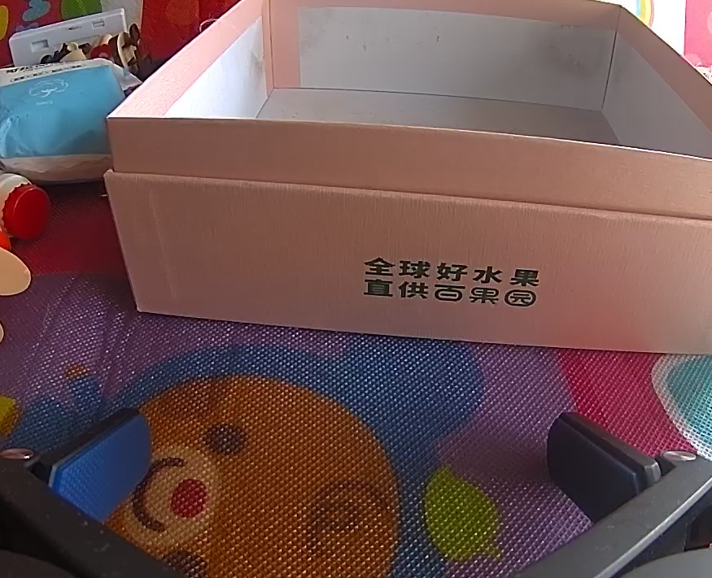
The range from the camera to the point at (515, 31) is 30 centimetres.
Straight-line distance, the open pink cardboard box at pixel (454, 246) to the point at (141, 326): 10 centimetres.
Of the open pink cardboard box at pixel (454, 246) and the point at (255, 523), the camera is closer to the point at (255, 523).
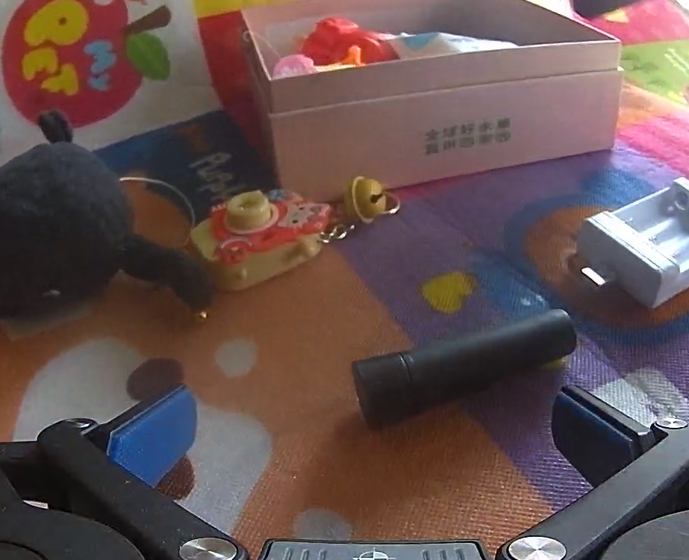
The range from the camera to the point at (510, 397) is 18 centimetres.
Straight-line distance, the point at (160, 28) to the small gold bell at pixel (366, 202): 28 centimetres.
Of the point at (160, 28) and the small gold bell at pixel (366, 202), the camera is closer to the small gold bell at pixel (366, 202).
